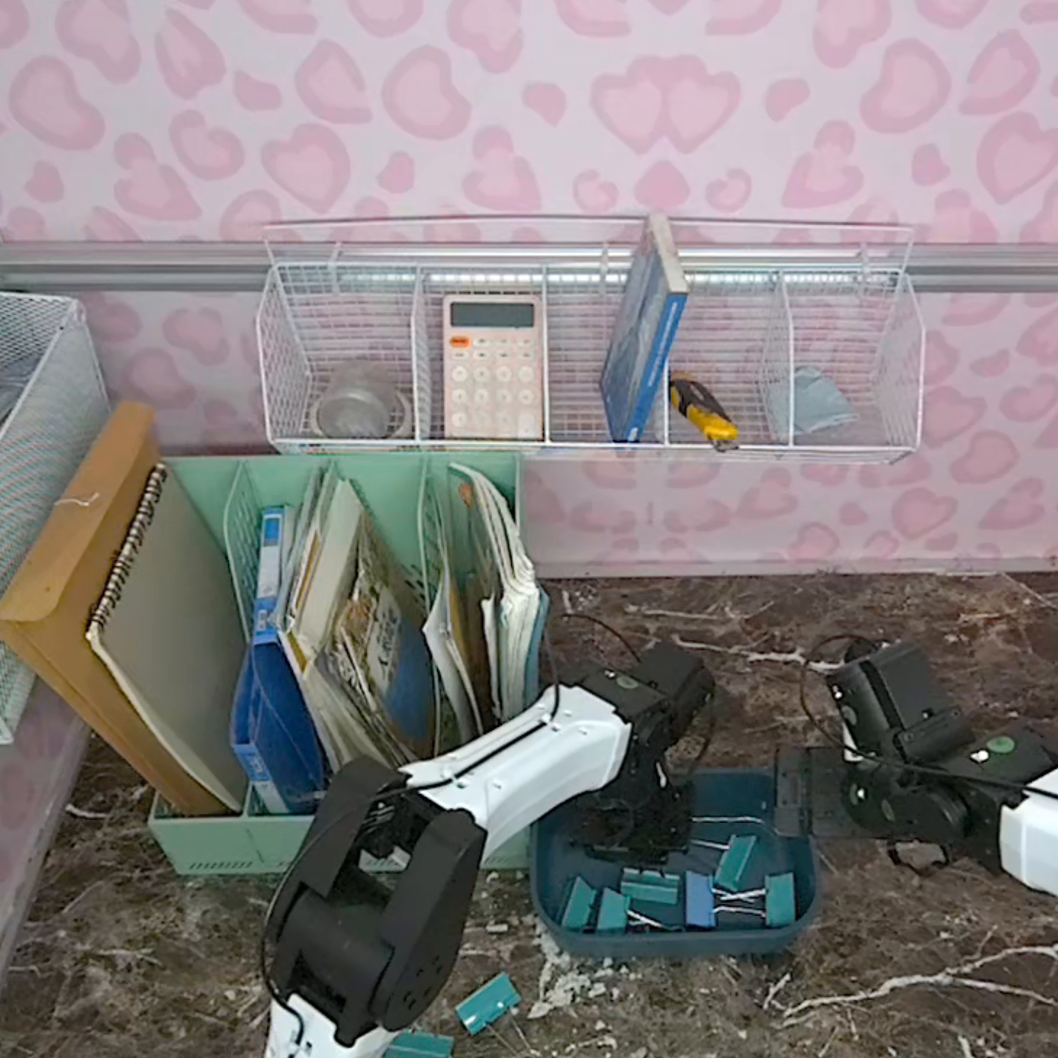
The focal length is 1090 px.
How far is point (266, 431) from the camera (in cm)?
90.8
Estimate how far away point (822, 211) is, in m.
0.953
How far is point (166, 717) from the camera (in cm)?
89.8
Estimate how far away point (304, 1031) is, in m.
0.602
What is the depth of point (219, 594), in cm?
93.3
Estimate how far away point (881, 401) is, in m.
1.031
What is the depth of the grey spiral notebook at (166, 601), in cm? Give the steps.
Actual size ~ 24.1 cm
Edges: (166, 462), (166, 740)
Size in pixels = 740 - 462 = 278 px
Depth = focal length * actual size / size in pixels = 1090 * 24.1 / 278 = 94.5 cm
